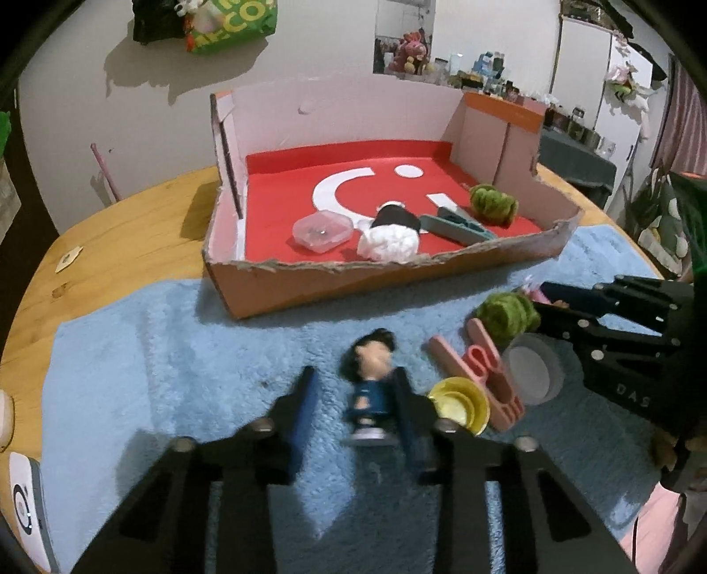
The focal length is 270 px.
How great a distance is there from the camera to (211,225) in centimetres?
11.8

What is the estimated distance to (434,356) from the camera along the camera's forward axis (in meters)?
0.128

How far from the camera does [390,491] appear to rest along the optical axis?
89mm

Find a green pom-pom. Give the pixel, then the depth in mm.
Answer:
(493, 203), 188 mm

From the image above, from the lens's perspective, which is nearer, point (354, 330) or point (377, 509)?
point (377, 509)

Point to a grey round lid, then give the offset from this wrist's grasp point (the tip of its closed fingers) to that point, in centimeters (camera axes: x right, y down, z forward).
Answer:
(533, 369), offset (9.4, 0.1, -1.3)

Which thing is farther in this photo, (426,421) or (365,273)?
(365,273)

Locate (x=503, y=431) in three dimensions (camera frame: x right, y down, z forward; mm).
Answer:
(68, 59, 100)

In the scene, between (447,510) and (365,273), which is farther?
(365,273)

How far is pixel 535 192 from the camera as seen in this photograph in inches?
7.77

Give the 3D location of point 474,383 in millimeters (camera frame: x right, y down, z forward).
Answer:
(53, 35, 107)

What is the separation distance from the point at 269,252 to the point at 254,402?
3.95 inches

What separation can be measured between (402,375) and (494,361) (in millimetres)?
47

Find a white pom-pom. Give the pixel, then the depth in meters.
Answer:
(389, 243), 0.146 meters

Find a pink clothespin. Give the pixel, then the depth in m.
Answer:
(482,371), 0.113 m

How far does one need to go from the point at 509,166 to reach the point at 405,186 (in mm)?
114

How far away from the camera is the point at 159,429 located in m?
0.097

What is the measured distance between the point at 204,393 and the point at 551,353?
182 mm

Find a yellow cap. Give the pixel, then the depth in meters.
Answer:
(460, 404), 0.106 meters

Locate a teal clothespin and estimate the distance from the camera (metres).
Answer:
(460, 225), 0.174 metres

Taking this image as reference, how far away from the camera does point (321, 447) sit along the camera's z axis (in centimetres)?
10.1

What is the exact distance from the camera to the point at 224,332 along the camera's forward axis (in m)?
0.134

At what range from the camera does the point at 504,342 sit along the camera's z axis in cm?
12.9
